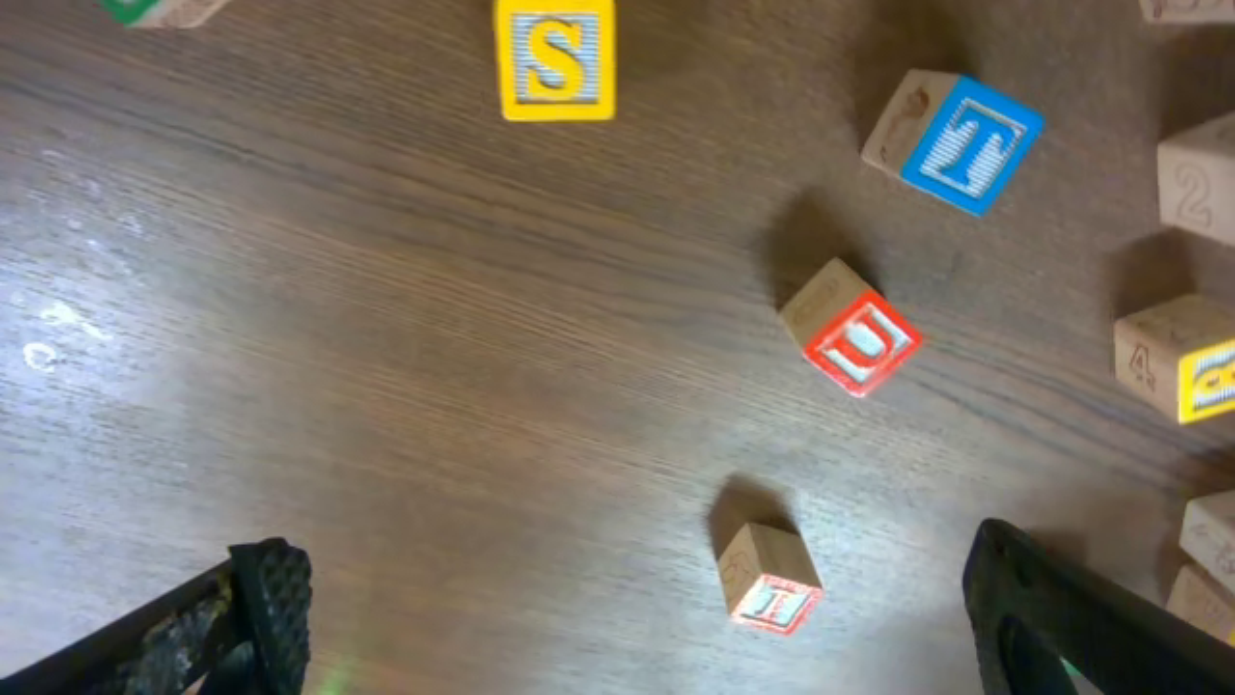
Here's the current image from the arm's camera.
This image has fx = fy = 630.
depth of the cube located at 954,136 (millimeters) ... 174
the cube located at 954,136 real width (millimeters) ... 41
